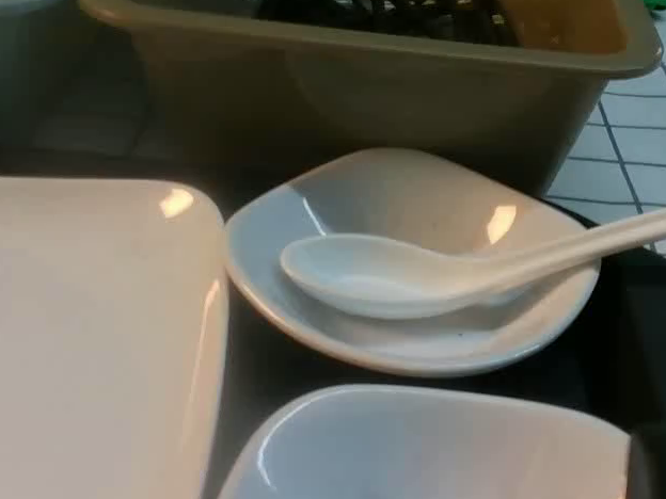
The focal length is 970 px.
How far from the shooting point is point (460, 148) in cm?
40.0

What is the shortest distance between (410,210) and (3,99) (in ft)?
0.570

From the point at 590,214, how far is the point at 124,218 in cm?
20.7

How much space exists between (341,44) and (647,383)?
0.535 feet

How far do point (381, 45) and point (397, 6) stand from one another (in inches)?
9.26

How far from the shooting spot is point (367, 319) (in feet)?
1.169

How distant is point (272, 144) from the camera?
0.408 metres

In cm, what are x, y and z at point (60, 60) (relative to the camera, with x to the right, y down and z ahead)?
(-12.6, -8.9, 46.7)

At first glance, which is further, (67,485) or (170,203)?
(170,203)

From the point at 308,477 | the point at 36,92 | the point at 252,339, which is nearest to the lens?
the point at 308,477

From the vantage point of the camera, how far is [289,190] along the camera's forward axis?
0.382 metres

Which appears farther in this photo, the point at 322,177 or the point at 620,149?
the point at 620,149

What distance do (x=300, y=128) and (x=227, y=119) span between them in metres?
0.029

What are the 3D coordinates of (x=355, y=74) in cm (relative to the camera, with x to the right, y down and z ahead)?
(0.9, -6.7, 37.0)

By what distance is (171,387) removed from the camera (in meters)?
0.314

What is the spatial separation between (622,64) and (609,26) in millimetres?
55

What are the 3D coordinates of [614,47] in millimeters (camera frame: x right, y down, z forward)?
(117, -84, 394)

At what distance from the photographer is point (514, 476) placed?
0.926 ft

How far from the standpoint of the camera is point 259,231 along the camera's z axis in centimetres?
36.4

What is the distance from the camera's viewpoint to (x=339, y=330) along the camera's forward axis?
349 mm

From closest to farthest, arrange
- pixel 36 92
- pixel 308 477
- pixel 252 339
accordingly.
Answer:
pixel 308 477 → pixel 252 339 → pixel 36 92

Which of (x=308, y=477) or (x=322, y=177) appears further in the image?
(x=322, y=177)

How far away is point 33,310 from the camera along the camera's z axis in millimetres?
344
